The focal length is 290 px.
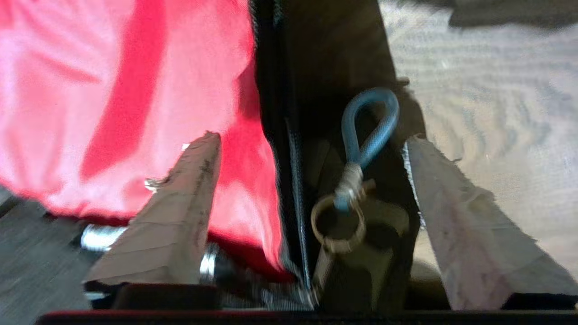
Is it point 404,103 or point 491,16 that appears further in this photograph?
point 404,103

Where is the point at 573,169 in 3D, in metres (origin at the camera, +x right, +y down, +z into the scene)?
(0.227, 0.003, 0.225)

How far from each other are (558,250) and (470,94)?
0.23 metres

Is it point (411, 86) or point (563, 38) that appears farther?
point (411, 86)

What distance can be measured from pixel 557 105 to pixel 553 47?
4.6cm

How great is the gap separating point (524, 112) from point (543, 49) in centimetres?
4.9

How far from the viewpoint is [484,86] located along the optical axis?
0.663ft

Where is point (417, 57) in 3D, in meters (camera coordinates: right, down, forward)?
(0.092, -0.076, 0.203)

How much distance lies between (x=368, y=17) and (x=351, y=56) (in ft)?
0.10

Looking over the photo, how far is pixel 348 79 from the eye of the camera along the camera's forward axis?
22.7 centimetres

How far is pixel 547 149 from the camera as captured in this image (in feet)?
0.72

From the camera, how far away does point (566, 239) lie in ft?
0.94

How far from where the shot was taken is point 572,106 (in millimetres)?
191

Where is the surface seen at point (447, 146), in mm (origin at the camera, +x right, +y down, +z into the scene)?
(139, -15, 250)

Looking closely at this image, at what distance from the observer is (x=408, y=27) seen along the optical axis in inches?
7.47

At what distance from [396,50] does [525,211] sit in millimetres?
211

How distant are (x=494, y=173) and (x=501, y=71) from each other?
104 mm

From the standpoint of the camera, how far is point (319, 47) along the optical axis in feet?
0.70

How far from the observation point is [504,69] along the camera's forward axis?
7.45 inches

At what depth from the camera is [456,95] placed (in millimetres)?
214
